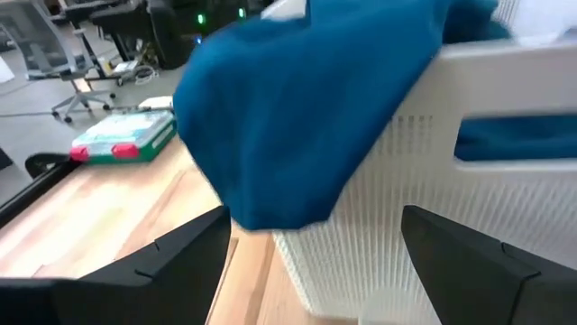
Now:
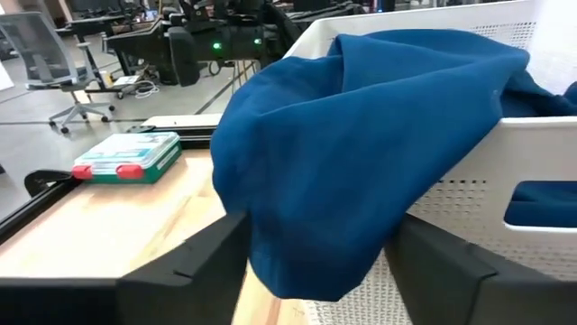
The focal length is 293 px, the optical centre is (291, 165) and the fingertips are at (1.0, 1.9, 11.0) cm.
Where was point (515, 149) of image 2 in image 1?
[458, 80]
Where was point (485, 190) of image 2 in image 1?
[433, 127]
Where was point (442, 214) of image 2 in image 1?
[395, 154]
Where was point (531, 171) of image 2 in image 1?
[474, 102]
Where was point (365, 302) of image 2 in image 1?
[337, 251]
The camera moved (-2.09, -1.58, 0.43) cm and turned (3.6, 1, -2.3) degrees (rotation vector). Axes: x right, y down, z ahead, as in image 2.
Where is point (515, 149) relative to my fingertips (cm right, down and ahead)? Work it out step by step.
Match in image 1: (458, 80)
Lens distortion: small
Without the rotation = (458, 80) rotated by (-3.6, -1, 2.3) degrees = (452, 107)
Disparity in x = 452 - 515 = -63 px
Pixels from centre = 452 - 291 = 161 px
Depth = (focal length * move right - pixels from centre * move ahead) / disparity = (293 * (-2.09) - 161 * 0.43) / (-63) = (-612.37 - 69.23) / (-63) = -681.6 / (-63) = 10.8 cm
Right of the camera = (x - centre x) * depth / focal length = (515 - 291) * 10.8 / 293 = 8.3 cm
Down from the camera = (y - centre y) * depth / focal length = (149 - 165) * 10.8 / 293 = -0.6 cm
Offset = (right, down, depth) - fingertips = (8.3, -0.6, 10.8) - (1.0, 1.9, 11.0) = (7.3, -2.5, -0.2) cm
If I closed now, would that point be between the fingertips? no
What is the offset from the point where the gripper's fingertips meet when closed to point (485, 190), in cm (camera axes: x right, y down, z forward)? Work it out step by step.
Match in image 1: (433, 127)
Lens distortion: small
Without the rotation = (433, 127) rotated by (-3.6, -1, 2.3) degrees = (427, 151)
Disparity in x = 427 - 485 = -58 px
Pixels from centre = 427 - 291 = 136 px
Depth = (focal length * move right - pixels from centre * move ahead) / disparity = (293 * (-2.09) - 136 * 0.43) / (-58) = (-612.37 - 58.48) / (-58) = -670.85 / (-58) = 11.6 cm
Right of the camera = (x - centre x) * depth / focal length = (485 - 291) * 11.6 / 293 = 7.7 cm
Down from the camera = (y - centre y) * depth / focal length = (190 - 165) * 11.6 / 293 = 1.0 cm
Offset = (right, down, depth) - fingertips = (7.7, 1.0, 11.6) - (1.0, 1.9, 11.0) = (6.7, -0.9, 0.6) cm
If I closed now, would that point be between the fingertips? no
